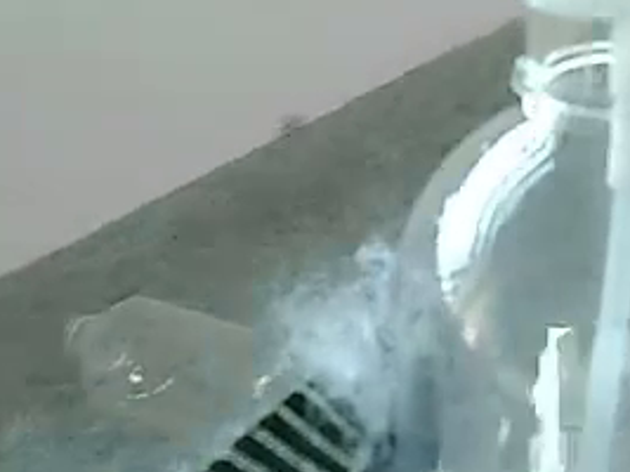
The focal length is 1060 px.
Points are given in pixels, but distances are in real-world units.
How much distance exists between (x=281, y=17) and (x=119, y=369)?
0.190 meters

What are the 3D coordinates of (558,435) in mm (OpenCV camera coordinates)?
(20, 16, 87)

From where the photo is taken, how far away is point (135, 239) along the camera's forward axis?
487 mm

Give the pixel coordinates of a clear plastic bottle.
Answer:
(598, 383)

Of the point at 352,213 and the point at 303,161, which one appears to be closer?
the point at 352,213

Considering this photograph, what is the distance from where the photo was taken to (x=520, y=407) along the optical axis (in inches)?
3.47

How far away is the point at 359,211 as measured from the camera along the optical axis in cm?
45.1

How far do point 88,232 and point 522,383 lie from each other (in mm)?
432

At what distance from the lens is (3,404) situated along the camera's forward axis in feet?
1.357

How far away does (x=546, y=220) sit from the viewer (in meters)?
0.087

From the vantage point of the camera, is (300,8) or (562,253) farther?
(300,8)

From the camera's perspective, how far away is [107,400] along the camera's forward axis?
39.3 cm

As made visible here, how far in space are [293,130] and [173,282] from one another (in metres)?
0.116

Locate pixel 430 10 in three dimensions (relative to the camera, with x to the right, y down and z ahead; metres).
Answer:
(0.059, -0.116, 0.539)

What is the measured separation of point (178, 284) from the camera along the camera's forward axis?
1.464 feet

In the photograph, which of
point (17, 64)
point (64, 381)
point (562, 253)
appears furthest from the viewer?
point (17, 64)

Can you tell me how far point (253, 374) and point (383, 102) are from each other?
193 mm

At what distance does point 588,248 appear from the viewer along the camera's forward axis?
85 mm
